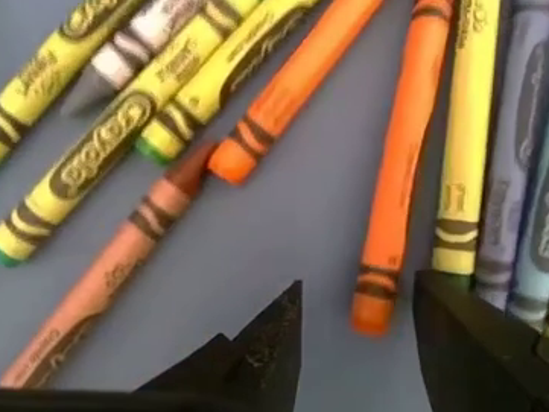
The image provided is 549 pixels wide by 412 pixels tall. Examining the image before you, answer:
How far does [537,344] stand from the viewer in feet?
0.224

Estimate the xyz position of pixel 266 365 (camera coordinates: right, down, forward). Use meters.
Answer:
(-0.001, 0.020, 0.063)

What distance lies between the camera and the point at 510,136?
0.104m

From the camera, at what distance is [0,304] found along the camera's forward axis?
0.113 meters

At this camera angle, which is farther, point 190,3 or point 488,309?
point 190,3

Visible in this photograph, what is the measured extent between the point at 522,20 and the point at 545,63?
1.1 cm

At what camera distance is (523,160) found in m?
0.103

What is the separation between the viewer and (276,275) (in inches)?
4.34

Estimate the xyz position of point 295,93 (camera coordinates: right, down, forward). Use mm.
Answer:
(5, -24, 105)

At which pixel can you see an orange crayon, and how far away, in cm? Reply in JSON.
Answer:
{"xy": [402, 136], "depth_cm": 10.4}

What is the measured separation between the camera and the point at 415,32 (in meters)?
0.105

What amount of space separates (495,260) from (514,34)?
1.97 inches

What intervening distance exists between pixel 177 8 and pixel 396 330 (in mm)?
85

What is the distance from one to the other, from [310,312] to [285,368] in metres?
0.036

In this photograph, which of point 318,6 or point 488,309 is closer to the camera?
point 488,309

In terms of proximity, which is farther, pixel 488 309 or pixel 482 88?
pixel 482 88

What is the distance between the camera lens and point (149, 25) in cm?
10.6

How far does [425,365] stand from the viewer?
0.305 ft
